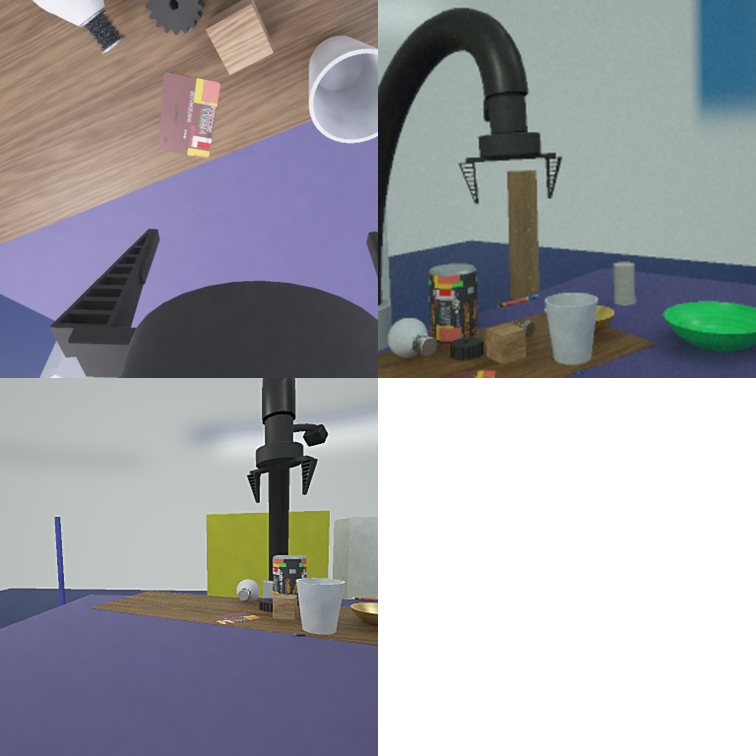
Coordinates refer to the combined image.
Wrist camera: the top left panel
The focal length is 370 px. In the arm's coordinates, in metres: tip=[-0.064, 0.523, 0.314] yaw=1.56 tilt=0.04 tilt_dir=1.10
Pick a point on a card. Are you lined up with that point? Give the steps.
Card: pixel (187, 114)
Where the gripper would land: (253, 71)
Error right in the image ≈ -0.068 m
Error up in the image ≈ -0.043 m
Image right, in the arm's axes = (cos(yaw), sin(yaw)) = (cos(1.56), sin(1.56)) = (0.011, 1.000)
Image up, in the arm's axes = (-sin(yaw), cos(yaw)) = (-1.000, 0.011)
Move = error right × image right + error up × image up = -0.068 × (0.011, 1.000) + (-0.043) × (-1.000, 0.011) = (0.042, -0.068) m
Target = tip + move = (-0.064, 0.523) + (0.042, -0.068) = (-0.022, 0.455) m
Length of the move = √(0.042² + (-0.068)²) = 0.080 m
Lined up (within 0.02 m)? 0.080 ≥ 0.02, so no
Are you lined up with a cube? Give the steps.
Cube: pixel (239, 35)
Where the gripper would land: (253, 71)
Error right in the image ≈ -0.011 m
Error up in the image ≈ 0.041 m
Image right, in the arm's axes = (cos(yaw), sin(yaw)) = (cos(1.56), sin(1.56)) = (0.011, 1.000)
Image up, in the arm's axes = (-sin(yaw), cos(yaw)) = (-1.000, 0.011)
Move = error right × image right + error up × image up = -0.011 × (0.011, 1.000) + 0.041 × (-1.000, 0.011) = (-0.041, -0.011) m
Target = tip + move = (-0.064, 0.523) + (-0.041, -0.011) = (-0.105, 0.512) m
Length of the move = √((-0.041)² + (-0.011)²) = 0.042 m
Lined up (within 0.02 m)? 0.042 ≥ 0.02, so no
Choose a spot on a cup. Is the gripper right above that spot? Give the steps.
Cup: pixel (355, 90)
Where the gripper would land: (253, 71)
Error right in the image ≈ 0.093 m
Error up in the image ≈ -0.015 m
Image right, in the arm's axes = (cos(yaw), sin(yaw)) = (cos(1.56), sin(1.56)) = (0.011, 1.000)
Image up, in the arm's axes = (-sin(yaw), cos(yaw)) = (-1.000, 0.011)
Move = error right × image right + error up × image up = 0.093 × (0.011, 1.000) + (-0.015) × (-1.000, 0.011) = (0.016, 0.093) m
Target = tip + move = (-0.064, 0.523) + (0.016, 0.093) = (-0.048, 0.616) m
Length of the move = √(0.016² + 0.093²) = 0.094 m
Lined up (within 0.02 m)? 0.094 ≥ 0.02, so no
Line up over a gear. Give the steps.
Gear: pixel (175, 14)
Where the gripper would land: (253, 71)
Error right in the image ≈ -0.064 m
Error up in the image ≈ 0.053 m
Image right, in the arm's axes = (cos(yaw), sin(yaw)) = (cos(1.56), sin(1.56)) = (0.011, 1.000)
Image up, in the arm's axes = (-sin(yaw), cos(yaw)) = (-1.000, 0.011)
Move = error right × image right + error up × image up = -0.064 × (0.011, 1.000) + 0.053 × (-1.000, 0.011) = (-0.054, -0.063) m
Target = tip + move = (-0.064, 0.523) + (-0.054, -0.063) = (-0.118, 0.460) m
Length of the move = √((-0.054)² + (-0.063)²) = 0.083 m
Already lined up (within 0.02 m)? 0.083 ≥ 0.02, so no
